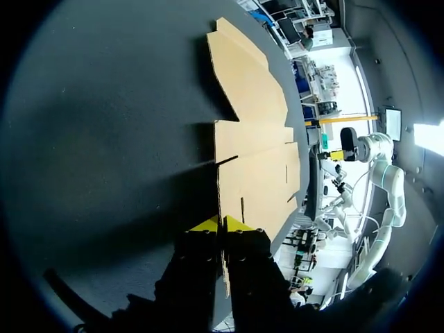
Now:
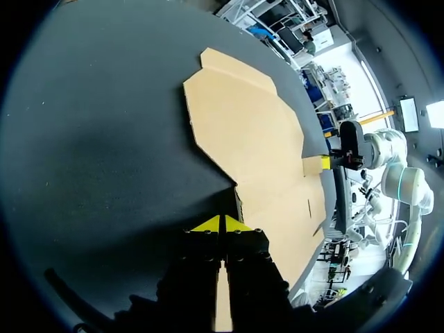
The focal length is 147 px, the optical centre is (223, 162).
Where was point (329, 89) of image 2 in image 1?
[317, 84]
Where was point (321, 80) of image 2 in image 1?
[311, 74]
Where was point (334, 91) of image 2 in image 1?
[322, 87]
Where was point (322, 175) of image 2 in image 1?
[300, 149]
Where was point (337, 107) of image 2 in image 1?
[322, 102]
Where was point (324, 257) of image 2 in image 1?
[291, 241]
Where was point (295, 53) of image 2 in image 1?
[290, 43]
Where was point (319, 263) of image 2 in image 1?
[286, 248]
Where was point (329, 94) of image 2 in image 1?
[316, 88]
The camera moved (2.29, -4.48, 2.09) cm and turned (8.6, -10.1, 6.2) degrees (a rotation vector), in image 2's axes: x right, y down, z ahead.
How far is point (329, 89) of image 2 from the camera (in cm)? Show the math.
Match in image 1: (317, 84)
Lens distortion: too large to triangulate
Estimated depth ≈ 303.5 cm
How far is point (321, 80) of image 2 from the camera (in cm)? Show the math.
Match in image 1: (311, 74)
Lens distortion: too large to triangulate
Estimated depth ≈ 299.9 cm
